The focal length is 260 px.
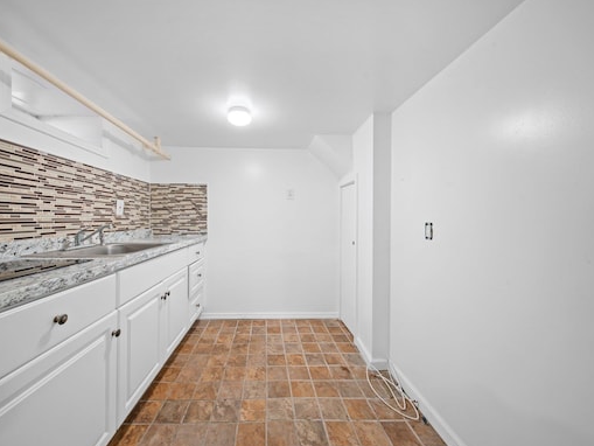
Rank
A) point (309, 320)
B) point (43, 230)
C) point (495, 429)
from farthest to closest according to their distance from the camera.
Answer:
point (309, 320) → point (43, 230) → point (495, 429)

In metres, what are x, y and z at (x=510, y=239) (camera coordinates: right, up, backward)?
(0.84, -0.06, -1.13)

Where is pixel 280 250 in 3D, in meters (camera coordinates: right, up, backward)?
(-0.23, -0.34, -3.23)

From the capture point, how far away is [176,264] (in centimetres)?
209

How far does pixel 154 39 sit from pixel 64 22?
1.18 ft

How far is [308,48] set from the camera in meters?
1.29

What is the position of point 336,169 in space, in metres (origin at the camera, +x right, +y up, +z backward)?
(0.44, 0.63, -3.07)

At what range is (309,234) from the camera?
3.25m

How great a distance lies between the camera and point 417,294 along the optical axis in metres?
1.82

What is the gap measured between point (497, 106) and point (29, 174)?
8.04 ft

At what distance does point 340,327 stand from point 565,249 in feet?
7.81

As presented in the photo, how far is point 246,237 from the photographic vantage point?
318cm

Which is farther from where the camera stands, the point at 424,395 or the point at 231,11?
the point at 424,395

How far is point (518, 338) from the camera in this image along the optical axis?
3.65 feet

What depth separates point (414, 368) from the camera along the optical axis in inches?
72.0

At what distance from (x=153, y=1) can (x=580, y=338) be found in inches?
74.6

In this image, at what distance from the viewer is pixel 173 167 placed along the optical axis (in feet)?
9.95

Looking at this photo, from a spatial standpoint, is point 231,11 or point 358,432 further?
point 358,432

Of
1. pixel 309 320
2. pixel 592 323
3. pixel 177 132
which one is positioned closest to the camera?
pixel 592 323

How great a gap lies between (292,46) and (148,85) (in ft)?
3.26

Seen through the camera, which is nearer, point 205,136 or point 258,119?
point 258,119

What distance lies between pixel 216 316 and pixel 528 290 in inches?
114

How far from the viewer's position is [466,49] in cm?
135
